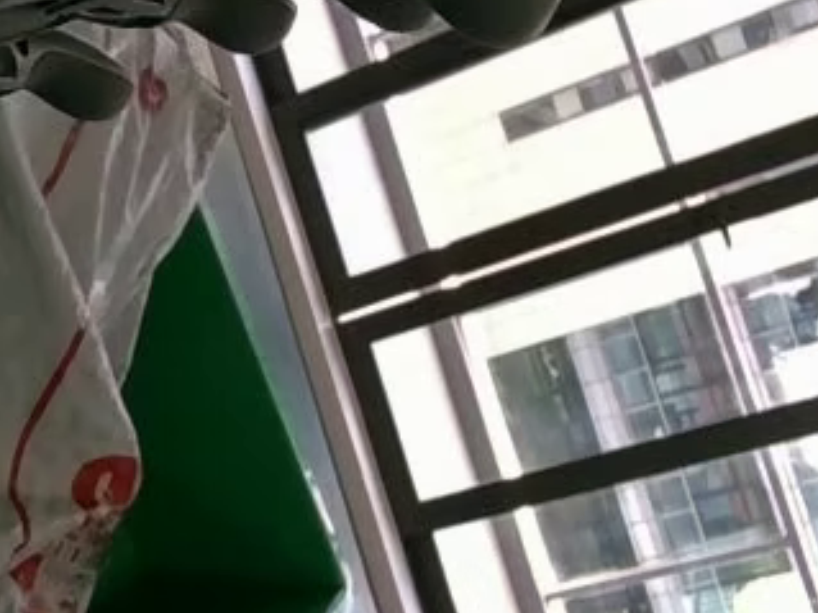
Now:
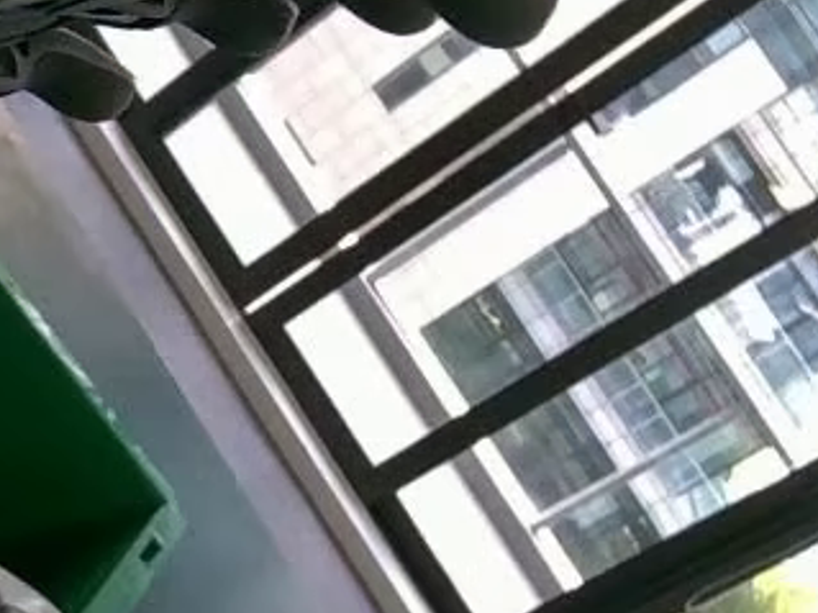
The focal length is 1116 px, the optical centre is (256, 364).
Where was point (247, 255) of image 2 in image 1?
[353, 266]
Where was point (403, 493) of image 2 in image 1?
[438, 535]
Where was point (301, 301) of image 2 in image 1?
[391, 326]
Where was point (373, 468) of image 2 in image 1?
[417, 503]
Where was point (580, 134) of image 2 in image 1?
[707, 239]
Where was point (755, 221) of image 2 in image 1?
out of view
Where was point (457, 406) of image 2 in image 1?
[514, 467]
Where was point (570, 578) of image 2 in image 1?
out of view
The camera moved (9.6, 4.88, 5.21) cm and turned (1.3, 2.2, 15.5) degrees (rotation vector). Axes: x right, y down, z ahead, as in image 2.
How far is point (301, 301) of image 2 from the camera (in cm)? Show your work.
Same point in image 1: (391, 326)
Lens distortion: small
With the camera's turn undone = (391, 326) rotated by (-1.3, -2.2, -15.5) degrees = (337, 322)
Shift in x = 337 - 301 = 36 px
Pixels from centre = 337 - 256 = 81 px
Depth = (focal length × move right - pixels from centre × move ahead) / shift = (1116 × 9.6 - 81 × 5.21) / 36 = (10713.6 - 422.01) / 36 = 10291.59 / 36 = 285.9 cm
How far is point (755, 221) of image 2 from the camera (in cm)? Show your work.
Same point in image 1: out of view, so can't triangulate
Estimated depth ≈ 254.0 cm
